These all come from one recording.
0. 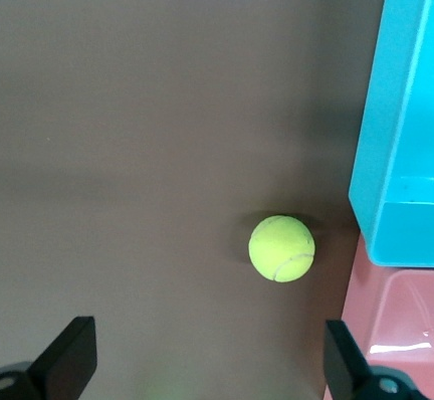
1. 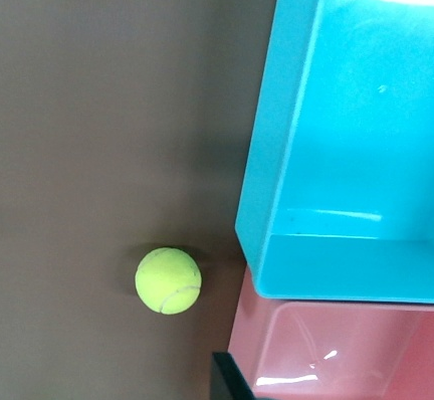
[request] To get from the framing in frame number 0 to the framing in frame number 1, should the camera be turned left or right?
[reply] right
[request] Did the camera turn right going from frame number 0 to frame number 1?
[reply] yes
